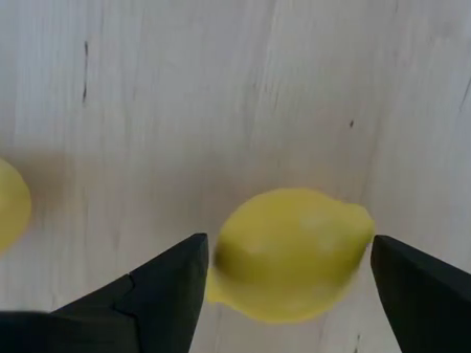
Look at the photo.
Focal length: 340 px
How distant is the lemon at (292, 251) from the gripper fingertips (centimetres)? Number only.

0.7

